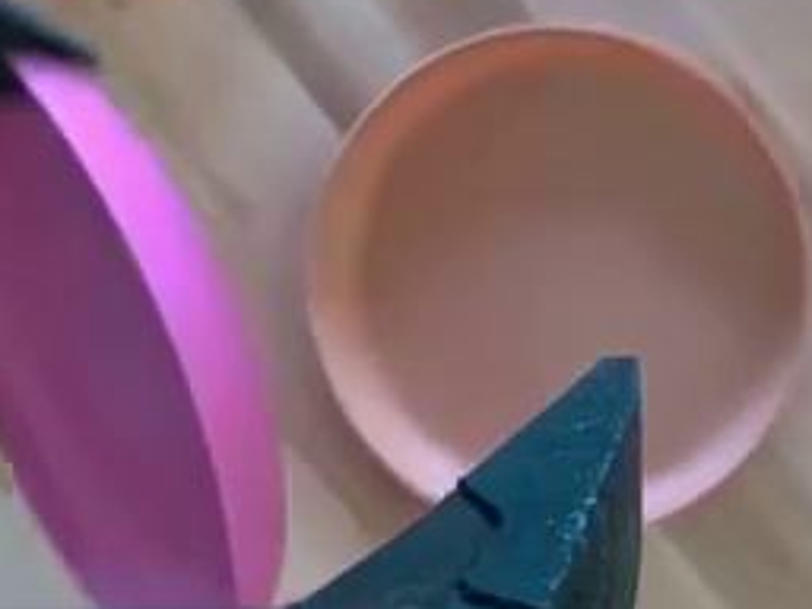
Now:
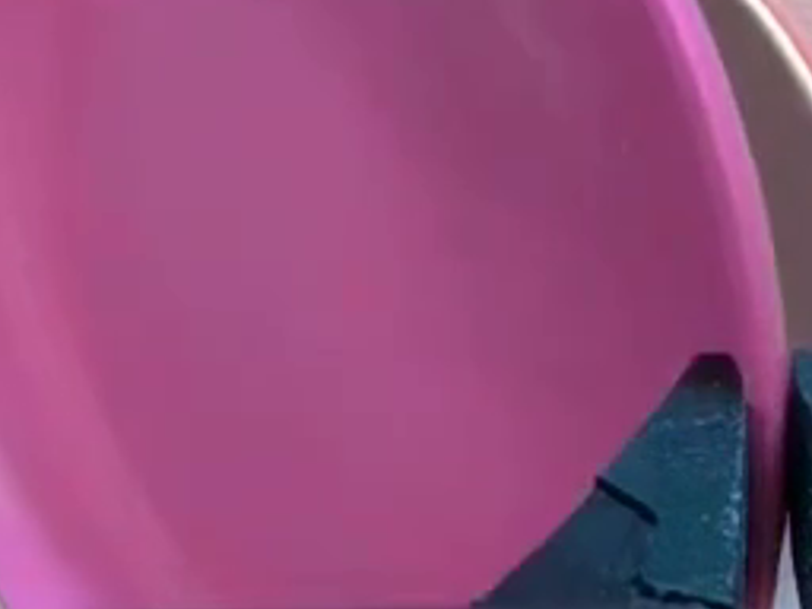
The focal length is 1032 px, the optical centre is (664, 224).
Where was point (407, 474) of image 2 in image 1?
out of view
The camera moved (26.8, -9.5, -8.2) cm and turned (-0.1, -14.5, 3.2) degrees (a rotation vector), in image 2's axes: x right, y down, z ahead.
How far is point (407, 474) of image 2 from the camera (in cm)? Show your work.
Same point in image 1: out of view, so can't triangulate
Estimated depth: about 15.9 cm
